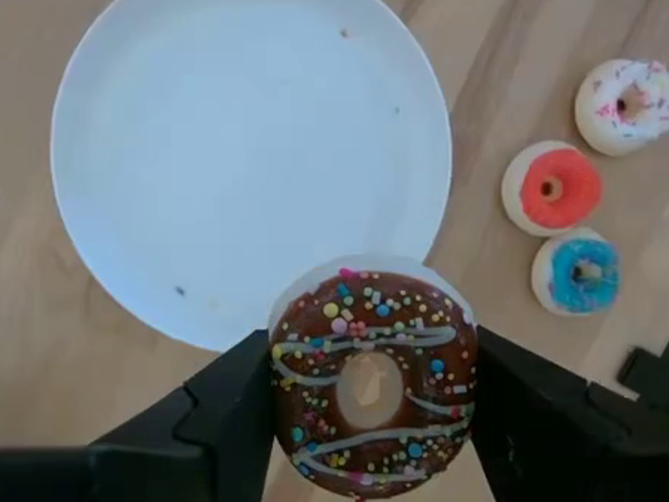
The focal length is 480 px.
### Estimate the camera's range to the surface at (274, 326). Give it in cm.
9.3 cm

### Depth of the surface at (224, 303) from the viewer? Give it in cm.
25.2 cm

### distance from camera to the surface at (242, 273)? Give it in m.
0.252 m

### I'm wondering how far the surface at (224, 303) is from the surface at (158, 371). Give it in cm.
6.0 cm

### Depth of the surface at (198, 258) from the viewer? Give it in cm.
25.0 cm

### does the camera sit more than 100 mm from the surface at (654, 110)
yes

